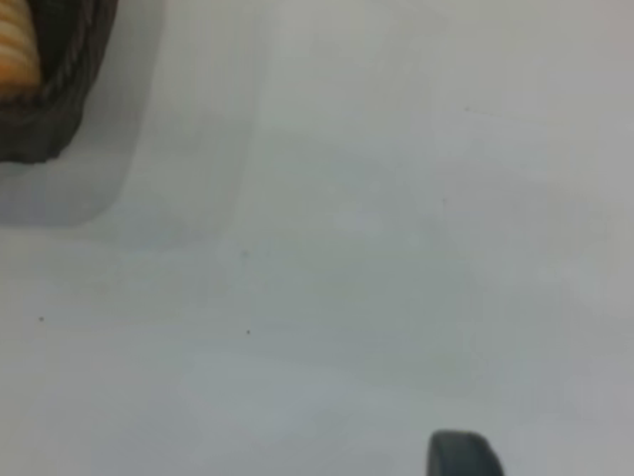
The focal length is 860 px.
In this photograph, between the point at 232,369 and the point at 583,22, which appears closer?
the point at 232,369

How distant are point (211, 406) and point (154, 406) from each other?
28mm

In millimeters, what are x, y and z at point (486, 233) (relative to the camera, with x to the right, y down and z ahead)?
(93, -3, 484)

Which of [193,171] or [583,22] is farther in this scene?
[583,22]

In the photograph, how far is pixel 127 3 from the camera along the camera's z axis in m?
0.535

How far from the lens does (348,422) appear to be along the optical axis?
0.425 meters

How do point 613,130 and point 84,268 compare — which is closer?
point 84,268

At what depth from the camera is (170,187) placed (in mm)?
478

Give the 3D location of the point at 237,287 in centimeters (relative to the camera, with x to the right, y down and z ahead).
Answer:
(-4.2, 2.6, 45.3)

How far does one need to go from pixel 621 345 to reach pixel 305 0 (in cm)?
27.7

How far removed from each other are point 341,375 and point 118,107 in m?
0.202

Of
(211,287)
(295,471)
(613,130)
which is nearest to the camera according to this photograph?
(295,471)

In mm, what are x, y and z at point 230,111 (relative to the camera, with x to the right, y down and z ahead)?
(-51, -73, 505)

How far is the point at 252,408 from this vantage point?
0.424 meters

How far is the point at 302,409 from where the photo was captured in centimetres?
42.6

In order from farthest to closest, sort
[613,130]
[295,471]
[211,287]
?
1. [613,130]
2. [211,287]
3. [295,471]

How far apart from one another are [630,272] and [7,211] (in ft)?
1.105

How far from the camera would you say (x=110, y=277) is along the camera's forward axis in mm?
449

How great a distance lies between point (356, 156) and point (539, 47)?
141 millimetres

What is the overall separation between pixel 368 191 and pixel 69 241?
166 millimetres

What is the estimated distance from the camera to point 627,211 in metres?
0.499

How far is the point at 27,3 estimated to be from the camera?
1.590ft

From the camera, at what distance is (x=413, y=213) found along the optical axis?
0.485 metres
